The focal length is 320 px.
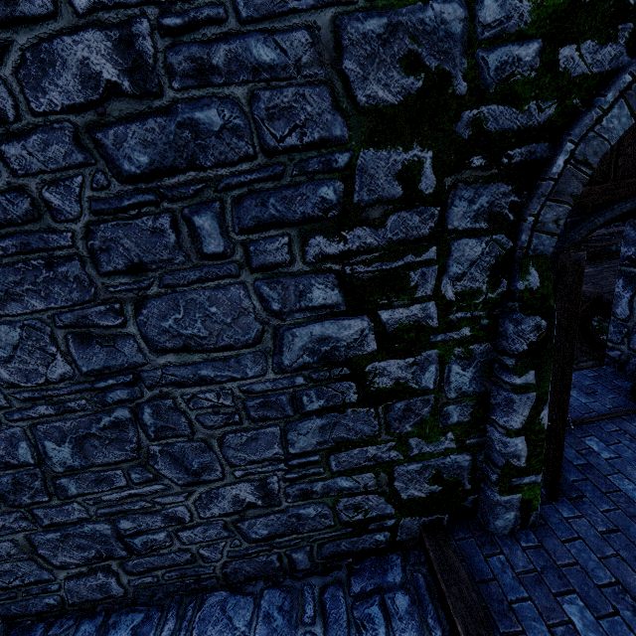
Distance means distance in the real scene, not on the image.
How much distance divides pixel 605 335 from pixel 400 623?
1120 cm

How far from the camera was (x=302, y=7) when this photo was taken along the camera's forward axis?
1.84 m

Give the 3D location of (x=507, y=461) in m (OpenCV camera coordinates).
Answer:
(1.70, 1.29, 2.85)

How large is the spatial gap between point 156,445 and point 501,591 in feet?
10.6

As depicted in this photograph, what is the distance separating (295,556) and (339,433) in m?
1.62

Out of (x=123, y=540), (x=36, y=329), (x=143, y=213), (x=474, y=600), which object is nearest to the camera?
(x=143, y=213)

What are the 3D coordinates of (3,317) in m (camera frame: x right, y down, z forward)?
(-2.29, 0.00, 2.31)

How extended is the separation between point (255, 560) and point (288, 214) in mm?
3494

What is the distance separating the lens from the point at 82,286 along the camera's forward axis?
2.28 metres

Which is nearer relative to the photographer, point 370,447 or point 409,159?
point 409,159

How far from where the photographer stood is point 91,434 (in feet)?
8.84

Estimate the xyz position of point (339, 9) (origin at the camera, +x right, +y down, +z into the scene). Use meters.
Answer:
(0.12, -1.80, 1.85)

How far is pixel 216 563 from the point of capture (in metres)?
3.31

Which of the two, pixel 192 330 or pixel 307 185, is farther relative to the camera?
pixel 192 330

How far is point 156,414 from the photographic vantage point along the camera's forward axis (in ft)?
8.77

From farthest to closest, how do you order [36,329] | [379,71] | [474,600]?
[474,600] → [36,329] → [379,71]

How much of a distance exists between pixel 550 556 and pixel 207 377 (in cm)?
349

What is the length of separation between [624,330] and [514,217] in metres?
4.30

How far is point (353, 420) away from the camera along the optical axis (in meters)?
2.83

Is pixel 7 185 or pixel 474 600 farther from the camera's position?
pixel 474 600

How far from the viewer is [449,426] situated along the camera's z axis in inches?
115

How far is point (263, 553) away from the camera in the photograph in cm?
331

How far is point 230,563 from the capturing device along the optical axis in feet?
10.9
